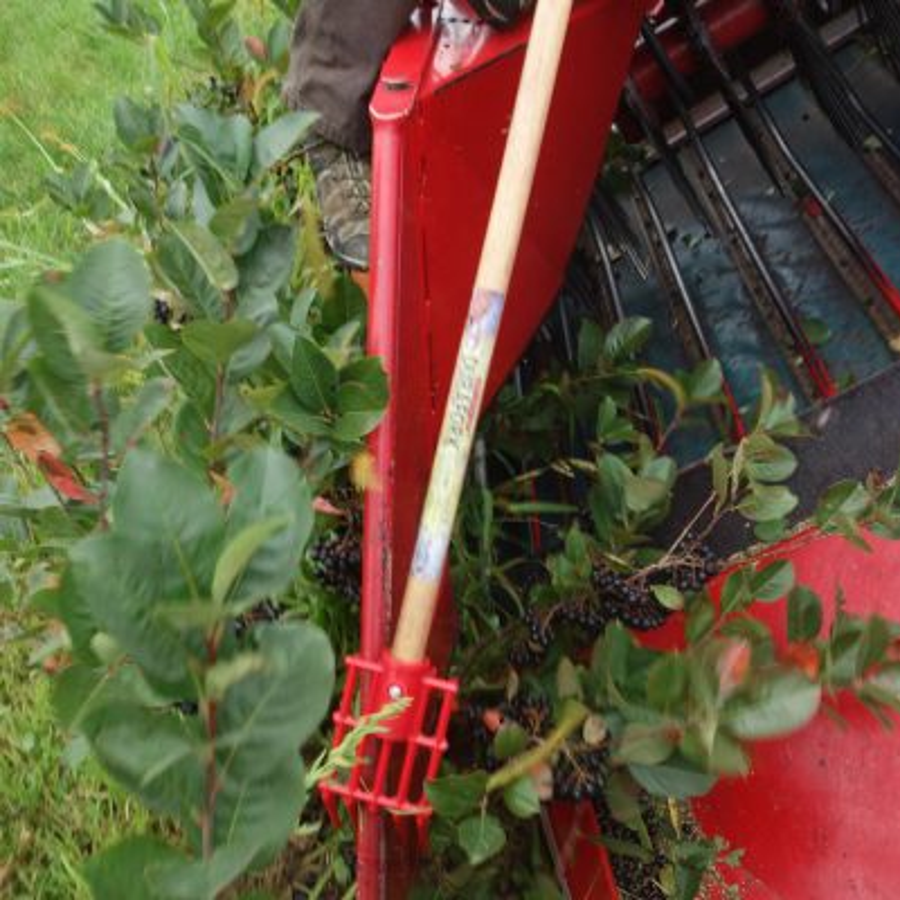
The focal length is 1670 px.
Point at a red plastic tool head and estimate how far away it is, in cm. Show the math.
Pixel: (397, 741)
Edge pixels: (354, 822), (408, 664)
Span in pixels = √((408 − 354)² + (822 − 664)²) = 167 px
Actual span ≈ 13.3 cm
Distance from the camera = focal length × actual span ÷ span in pixels = 1670 × 13.3 ÷ 167 = 133.0 cm
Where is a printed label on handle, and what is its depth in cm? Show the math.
Pixel: (457, 433)
Edge pixels: (426, 579), (489, 291)
Span in pixels = √((489 − 426)² + (579 − 291)²) = 295 px
Actual span ≈ 23.6 cm
Distance from the camera = focal length × actual span ÷ span in pixels = 1670 × 23.6 ÷ 295 = 133.6 cm
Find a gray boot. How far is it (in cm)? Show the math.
Pixel: (343, 201)
Edge pixels: (331, 145), (358, 268)
Span in pixels = √((358 − 331)² + (268 − 145)²) = 126 px
Actual span ≈ 16.2 cm
Distance from the camera = focal length × actual span ÷ span in pixels = 1670 × 16.2 ÷ 126 = 214.7 cm
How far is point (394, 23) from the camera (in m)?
1.749
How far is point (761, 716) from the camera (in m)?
1.153
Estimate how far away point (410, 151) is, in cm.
159.7
